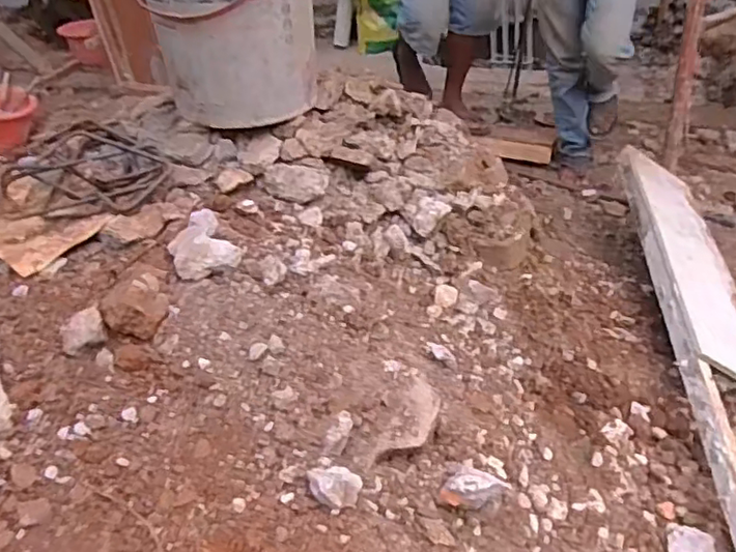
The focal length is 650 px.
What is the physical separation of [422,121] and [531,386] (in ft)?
2.08

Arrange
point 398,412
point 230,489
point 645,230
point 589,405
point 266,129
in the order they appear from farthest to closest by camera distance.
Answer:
point 645,230 → point 266,129 → point 589,405 → point 398,412 → point 230,489

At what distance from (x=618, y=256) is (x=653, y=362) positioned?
0.48m

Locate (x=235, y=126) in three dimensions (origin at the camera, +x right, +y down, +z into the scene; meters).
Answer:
(-0.239, -0.272, 1.193)

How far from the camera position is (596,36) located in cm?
170.2

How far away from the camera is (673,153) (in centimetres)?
181.0

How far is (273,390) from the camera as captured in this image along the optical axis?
798mm

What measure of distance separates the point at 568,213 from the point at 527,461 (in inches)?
38.94

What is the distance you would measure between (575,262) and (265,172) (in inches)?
31.52

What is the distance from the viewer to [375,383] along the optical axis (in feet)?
2.80

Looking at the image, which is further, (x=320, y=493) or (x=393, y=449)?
(x=393, y=449)

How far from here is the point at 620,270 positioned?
5.073 feet

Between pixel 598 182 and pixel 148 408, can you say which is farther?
pixel 598 182

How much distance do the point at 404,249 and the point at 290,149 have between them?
279 millimetres

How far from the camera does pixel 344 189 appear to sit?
121.1 centimetres

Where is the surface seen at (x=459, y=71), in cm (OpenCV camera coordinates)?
(33.4, -74.2, 231.5)

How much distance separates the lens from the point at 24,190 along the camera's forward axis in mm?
1097

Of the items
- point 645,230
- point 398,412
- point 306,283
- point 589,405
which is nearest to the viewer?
point 398,412

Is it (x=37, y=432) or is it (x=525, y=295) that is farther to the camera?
(x=525, y=295)

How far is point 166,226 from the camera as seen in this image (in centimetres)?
101.9

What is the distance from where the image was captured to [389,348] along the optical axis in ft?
3.17

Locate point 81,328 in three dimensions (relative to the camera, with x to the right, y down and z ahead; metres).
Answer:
(-0.349, 0.064, 0.827)

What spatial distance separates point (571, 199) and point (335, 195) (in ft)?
3.28
